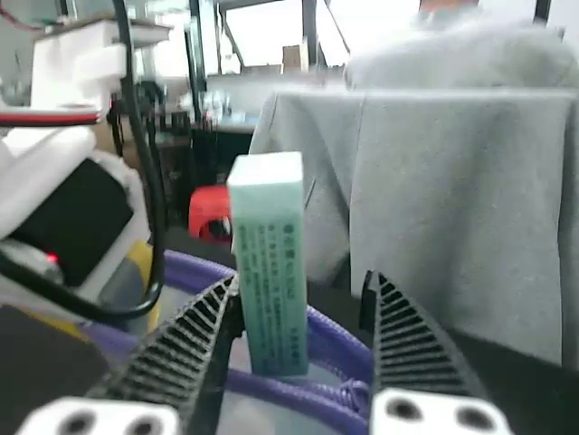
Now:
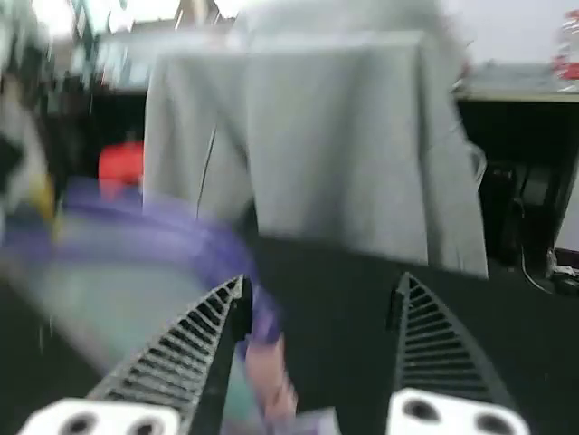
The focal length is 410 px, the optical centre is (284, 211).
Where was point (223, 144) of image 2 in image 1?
[322, 194]
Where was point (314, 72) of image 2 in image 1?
[438, 122]
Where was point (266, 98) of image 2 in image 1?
[378, 146]
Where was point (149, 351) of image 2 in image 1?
on the gripper
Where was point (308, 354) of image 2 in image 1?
out of view
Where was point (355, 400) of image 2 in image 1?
out of view
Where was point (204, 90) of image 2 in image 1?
[310, 133]
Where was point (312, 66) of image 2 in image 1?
[437, 116]
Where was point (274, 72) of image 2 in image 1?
[391, 119]
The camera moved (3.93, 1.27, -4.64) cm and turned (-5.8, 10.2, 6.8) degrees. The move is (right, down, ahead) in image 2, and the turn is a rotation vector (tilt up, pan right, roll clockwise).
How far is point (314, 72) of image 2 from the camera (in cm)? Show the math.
Same point in image 1: (438, 122)
Lens distortion: small
Corrected for the turn = (438, 122) rotated by (5.8, -10.2, -6.8) degrees = (349, 69)
Disparity in x = 349 - 314 = 35 px
Pixels from centre = 349 - 284 = 65 px
Depth = (focal length * move right - pixels from centre * move ahead) / disparity = (410 * 3.93 - 65 * (-4.64)) / 35 = (1611.3 - (-301.6)) / 35 = 1912.9 / 35 = 54.7 cm
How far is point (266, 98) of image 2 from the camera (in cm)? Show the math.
Same point in image 1: (378, 146)
Lens distortion: small
Corrected for the turn = (378, 146) rotated by (5.8, -10.2, -6.8) degrees = (294, 98)
Disparity in x = 294 - 266 = 28 px
Pixels from centre = 294 - 284 = 10 px
Depth = (focal length * move right - pixels from centre * move ahead) / disparity = (410 * 3.93 - 10 * (-4.64)) / 28 = (1611.3 - (-46.4)) / 28 = 1657.7 / 28 = 59.2 cm
